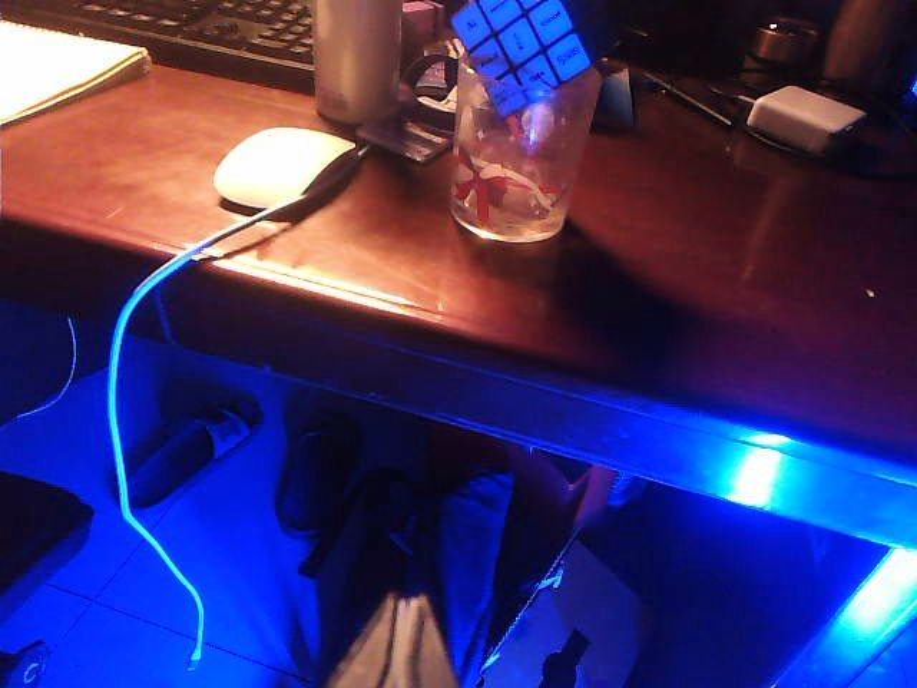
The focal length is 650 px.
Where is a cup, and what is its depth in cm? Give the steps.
Location: (517, 158)
Edge pixels: (516, 241), (529, 86)
Span in pixels = √((529 - 516)² + (241 - 86)²) = 156 px
Physical span ≈ 8.6 cm
Depth = focal length × physical span / span in pixels = 650 × 8.6 / 156 = 35.8 cm
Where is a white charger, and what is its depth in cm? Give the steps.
Location: (794, 115)
Edge pixels: (755, 101), (840, 133)
Span in pixels = √((840 - 755)² + (133 - 101)²) = 91 px
Physical span ≈ 7.6 cm
Depth = focal length × physical span / span in pixels = 650 × 7.6 / 91 = 54.3 cm
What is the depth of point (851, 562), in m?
0.400
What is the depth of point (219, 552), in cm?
110.0
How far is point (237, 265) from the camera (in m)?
0.342
